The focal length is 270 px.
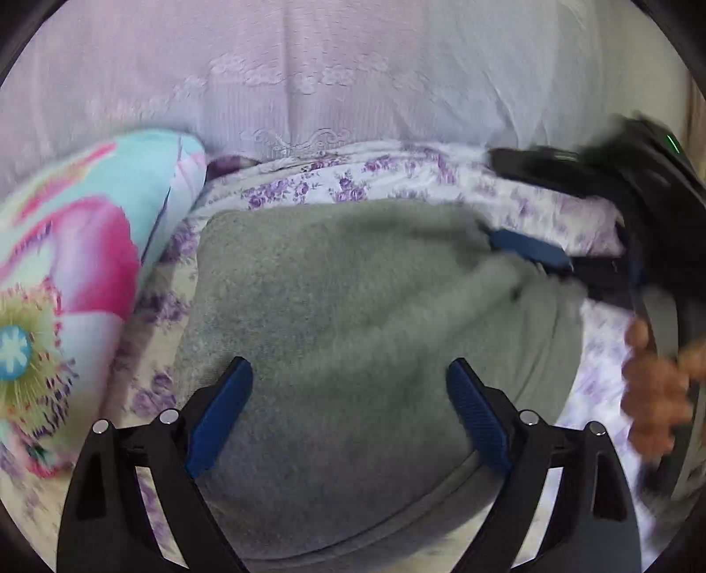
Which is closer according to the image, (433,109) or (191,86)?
(191,86)

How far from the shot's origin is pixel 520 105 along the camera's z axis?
0.326 meters

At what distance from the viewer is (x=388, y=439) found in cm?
9.4

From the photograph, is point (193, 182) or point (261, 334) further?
point (193, 182)

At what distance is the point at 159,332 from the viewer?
0.651 ft

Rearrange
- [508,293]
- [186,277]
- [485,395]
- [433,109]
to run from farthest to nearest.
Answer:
[433,109]
[186,277]
[508,293]
[485,395]

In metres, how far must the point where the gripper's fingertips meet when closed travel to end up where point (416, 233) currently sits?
0.083

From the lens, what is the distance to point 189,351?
0.106 metres

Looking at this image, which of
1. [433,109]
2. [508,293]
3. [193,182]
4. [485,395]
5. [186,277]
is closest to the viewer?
[485,395]

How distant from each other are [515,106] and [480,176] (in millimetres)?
170

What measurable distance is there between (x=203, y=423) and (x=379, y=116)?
1.400 feet

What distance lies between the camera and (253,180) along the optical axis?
34.7 cm

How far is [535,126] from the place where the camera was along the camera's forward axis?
356 millimetres

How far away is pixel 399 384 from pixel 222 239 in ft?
0.411

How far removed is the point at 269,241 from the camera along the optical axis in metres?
0.140

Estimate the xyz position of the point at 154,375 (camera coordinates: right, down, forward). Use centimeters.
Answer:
(-15.4, 6.7, 16.7)

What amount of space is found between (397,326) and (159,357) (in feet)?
0.632

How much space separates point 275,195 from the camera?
1.076 ft

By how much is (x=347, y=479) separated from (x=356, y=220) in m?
0.130

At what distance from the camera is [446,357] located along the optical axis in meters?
0.114

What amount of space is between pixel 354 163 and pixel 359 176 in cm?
2.3

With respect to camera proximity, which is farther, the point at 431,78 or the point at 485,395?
the point at 431,78

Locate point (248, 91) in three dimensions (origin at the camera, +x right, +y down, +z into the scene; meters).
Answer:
(-0.144, -0.288, 0.295)

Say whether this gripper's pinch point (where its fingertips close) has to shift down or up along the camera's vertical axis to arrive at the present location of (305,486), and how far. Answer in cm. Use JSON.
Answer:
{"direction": "down", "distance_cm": 3.9}

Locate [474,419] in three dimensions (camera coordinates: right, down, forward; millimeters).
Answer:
(45, 47, 83)

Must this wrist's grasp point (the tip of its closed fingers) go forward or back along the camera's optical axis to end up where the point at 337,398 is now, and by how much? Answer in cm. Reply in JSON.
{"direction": "back", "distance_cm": 2.7}

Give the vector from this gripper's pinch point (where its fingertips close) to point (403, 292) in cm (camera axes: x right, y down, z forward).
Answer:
(2.7, -3.4, 0.0)
